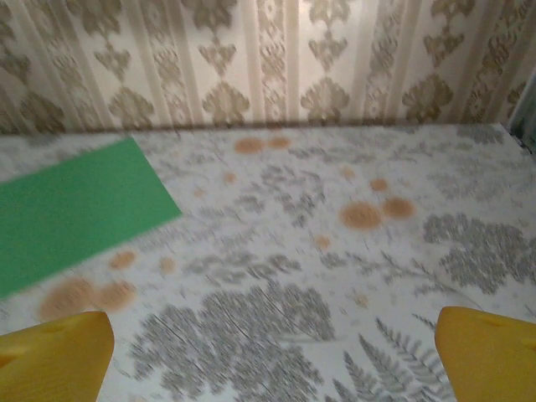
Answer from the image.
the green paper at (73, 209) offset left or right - 0.221 m to the left
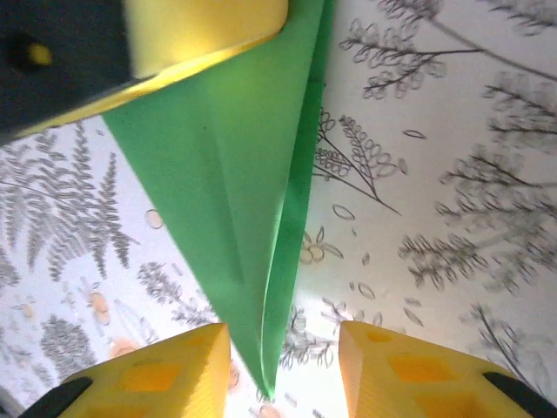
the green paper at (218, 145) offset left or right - 0.020 m to the left
